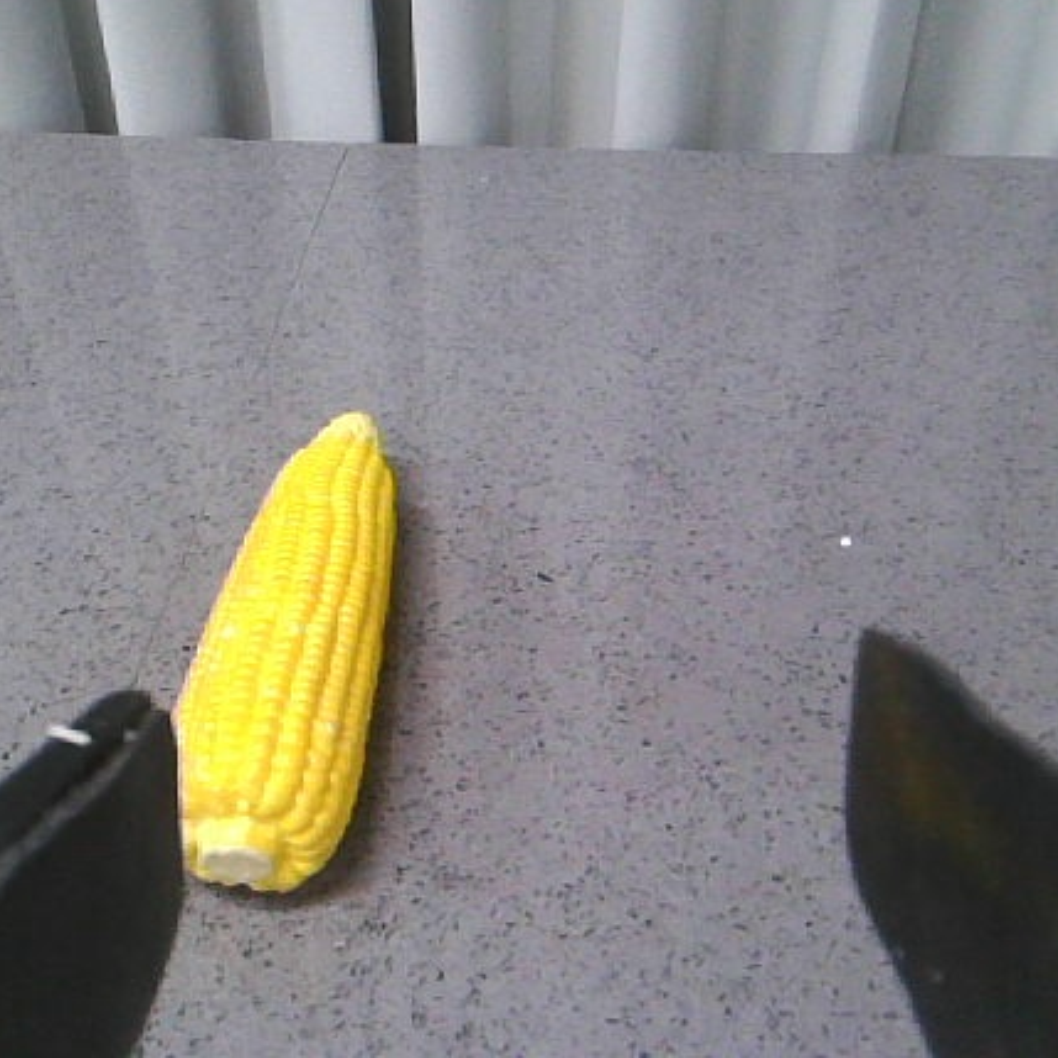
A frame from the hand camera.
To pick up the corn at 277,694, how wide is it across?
4.8 cm.
